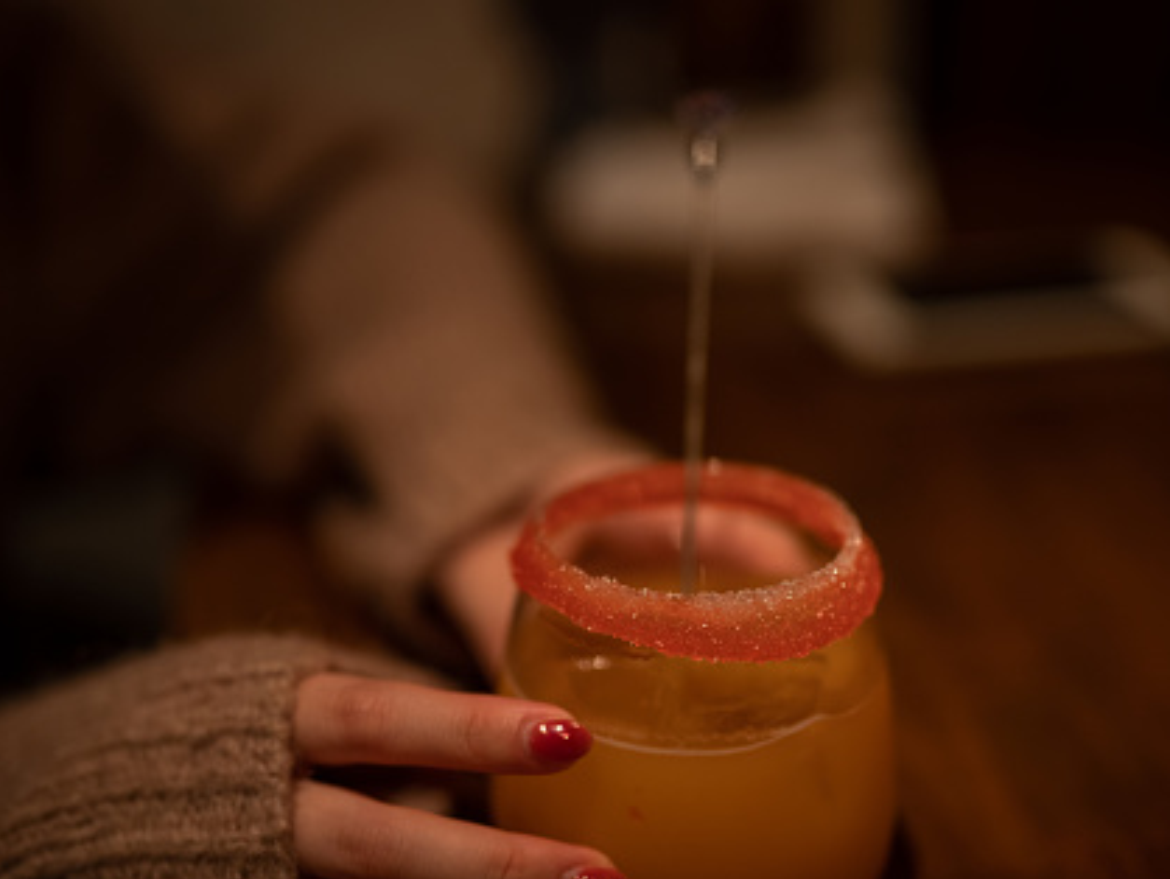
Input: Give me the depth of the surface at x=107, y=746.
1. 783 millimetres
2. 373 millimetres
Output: 2
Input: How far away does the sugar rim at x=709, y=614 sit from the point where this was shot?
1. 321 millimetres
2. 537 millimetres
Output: 1
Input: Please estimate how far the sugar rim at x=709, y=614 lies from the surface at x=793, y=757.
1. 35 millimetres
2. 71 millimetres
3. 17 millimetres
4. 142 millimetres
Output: 1
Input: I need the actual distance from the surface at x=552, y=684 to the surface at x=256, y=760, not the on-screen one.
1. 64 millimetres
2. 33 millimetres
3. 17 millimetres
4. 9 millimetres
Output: 1
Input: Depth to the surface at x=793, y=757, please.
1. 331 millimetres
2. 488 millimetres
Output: 1
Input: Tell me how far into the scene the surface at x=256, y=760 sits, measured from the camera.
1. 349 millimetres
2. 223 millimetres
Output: 1
